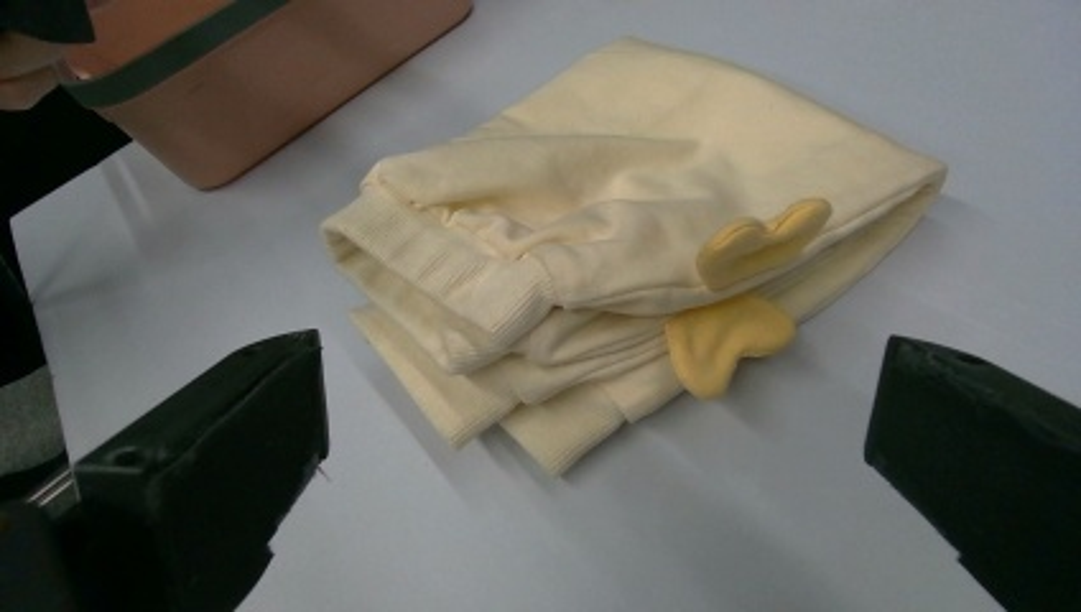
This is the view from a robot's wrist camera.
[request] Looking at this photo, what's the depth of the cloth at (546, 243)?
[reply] 0.180 meters
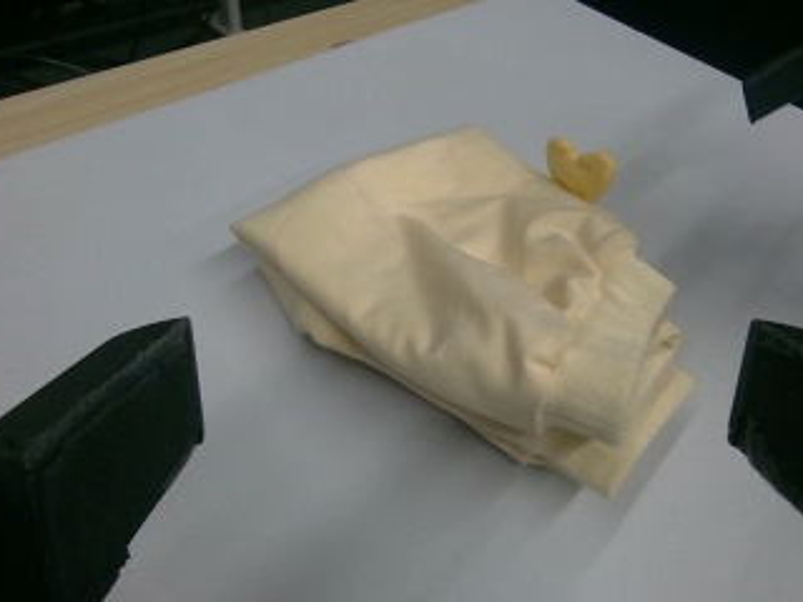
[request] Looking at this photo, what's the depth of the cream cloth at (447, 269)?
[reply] 0.234 meters
